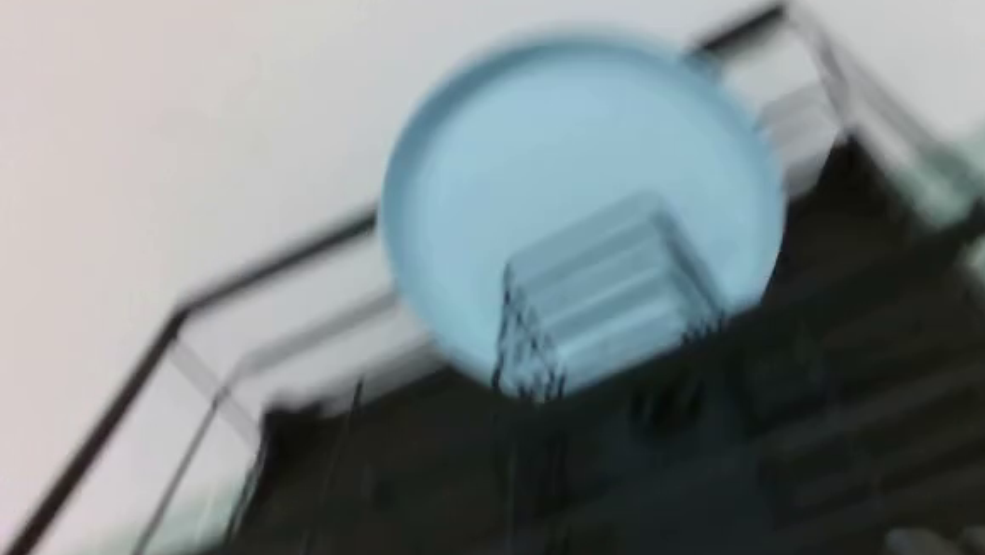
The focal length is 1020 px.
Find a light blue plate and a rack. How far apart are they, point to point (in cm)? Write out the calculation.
Light blue plate: at (579, 184), depth ~ 50.7 cm
Rack: at (560, 526), depth ~ 47.0 cm
Difference across the image ~ 16.2 cm
Depth difference = 50.7 - 47.0 = 3.7 cm
Straight-line distance = sqrt(difference across the image**2 + depth difference**2) = sqrt(16.2**2 + 3.7**2) = 16.6 cm
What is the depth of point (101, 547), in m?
0.744
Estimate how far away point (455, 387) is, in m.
0.646
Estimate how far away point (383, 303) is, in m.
0.681
